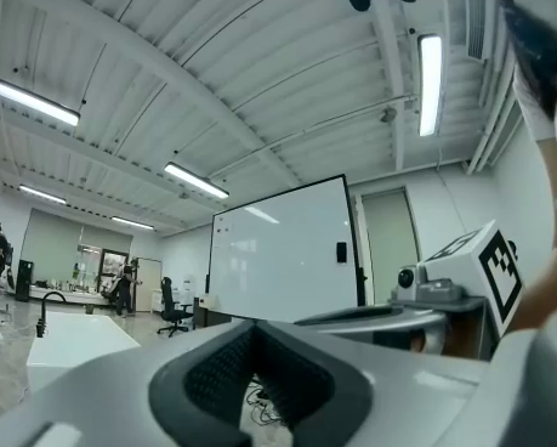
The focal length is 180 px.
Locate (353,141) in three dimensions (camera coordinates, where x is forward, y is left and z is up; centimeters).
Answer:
(217.3, -95.1, 102.8)

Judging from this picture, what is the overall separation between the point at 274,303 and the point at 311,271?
11.02 inches

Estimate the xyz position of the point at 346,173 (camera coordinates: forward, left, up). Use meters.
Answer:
(2.806, -1.069, 0.793)

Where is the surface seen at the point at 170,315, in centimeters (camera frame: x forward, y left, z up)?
(249.8, 176.7, -151.5)

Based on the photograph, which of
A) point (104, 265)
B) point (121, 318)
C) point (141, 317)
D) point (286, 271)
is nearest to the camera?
point (286, 271)

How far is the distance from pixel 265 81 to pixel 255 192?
6.692 ft

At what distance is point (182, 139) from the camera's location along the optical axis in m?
1.956

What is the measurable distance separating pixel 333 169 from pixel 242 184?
4.838ft

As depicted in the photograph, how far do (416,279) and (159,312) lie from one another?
5.589 m

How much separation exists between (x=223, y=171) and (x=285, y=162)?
940mm

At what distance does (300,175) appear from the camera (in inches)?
112.87

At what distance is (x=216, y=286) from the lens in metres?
1.245

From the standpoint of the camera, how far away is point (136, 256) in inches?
163.16

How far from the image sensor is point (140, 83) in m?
1.199

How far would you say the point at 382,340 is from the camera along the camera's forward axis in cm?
9.2

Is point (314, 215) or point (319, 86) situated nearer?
point (314, 215)

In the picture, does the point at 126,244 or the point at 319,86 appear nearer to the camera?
the point at 319,86

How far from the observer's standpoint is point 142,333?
2.321 meters

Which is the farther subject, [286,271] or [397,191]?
[397,191]

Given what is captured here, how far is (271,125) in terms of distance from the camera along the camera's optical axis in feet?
6.330

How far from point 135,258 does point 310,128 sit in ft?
17.114

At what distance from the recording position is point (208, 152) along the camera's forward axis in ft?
7.331

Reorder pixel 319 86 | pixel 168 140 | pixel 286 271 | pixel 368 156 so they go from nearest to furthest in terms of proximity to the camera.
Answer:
1. pixel 286 271
2. pixel 319 86
3. pixel 168 140
4. pixel 368 156
